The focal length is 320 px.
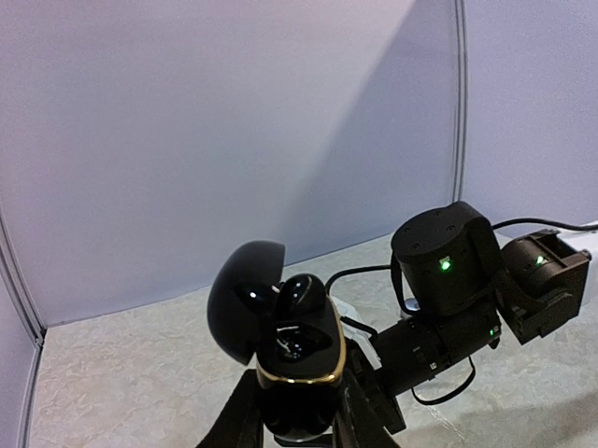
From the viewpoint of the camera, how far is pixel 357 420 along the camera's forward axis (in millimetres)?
64

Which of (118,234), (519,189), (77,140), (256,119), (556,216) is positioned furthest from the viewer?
(519,189)

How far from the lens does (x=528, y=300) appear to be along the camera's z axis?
0.185 meters

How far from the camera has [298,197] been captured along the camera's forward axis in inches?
26.72

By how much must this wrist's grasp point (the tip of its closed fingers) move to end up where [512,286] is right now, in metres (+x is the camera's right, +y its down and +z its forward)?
(0.156, -0.005, 0.098)

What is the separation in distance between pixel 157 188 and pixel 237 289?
1.681 ft

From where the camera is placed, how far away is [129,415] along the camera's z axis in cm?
31.5

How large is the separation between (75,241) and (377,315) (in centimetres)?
55.0

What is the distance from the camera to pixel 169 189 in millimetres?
540

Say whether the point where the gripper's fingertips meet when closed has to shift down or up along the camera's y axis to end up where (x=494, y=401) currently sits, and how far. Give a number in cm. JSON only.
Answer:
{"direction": "down", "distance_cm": 18.0}

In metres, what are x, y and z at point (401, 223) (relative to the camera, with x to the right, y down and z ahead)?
(0.298, 0.010, 0.871)

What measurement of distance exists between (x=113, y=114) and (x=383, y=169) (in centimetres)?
62.2

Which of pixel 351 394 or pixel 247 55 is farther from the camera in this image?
pixel 247 55

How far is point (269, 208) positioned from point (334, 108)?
25.9 centimetres

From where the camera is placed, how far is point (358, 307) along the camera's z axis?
1.759 feet

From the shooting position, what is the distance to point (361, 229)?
2.609 ft

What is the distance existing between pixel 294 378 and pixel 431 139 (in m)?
0.912

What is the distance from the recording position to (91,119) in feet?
1.435

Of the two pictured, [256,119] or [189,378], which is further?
[256,119]

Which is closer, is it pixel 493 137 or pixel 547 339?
pixel 547 339

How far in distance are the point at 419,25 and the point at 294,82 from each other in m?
0.437

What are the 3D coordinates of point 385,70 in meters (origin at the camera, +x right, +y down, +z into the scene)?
(0.218, -0.366, 0.697)

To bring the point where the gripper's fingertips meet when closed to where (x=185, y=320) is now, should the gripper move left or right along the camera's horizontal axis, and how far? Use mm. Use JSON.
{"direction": "left", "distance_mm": 194}

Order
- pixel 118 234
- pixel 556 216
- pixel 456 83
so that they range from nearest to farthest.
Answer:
1. pixel 118 234
2. pixel 556 216
3. pixel 456 83

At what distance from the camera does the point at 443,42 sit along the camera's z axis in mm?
771

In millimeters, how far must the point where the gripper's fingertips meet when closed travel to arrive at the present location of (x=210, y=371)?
369

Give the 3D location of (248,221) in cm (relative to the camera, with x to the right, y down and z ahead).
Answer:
(-9.8, 0.3, 63.7)
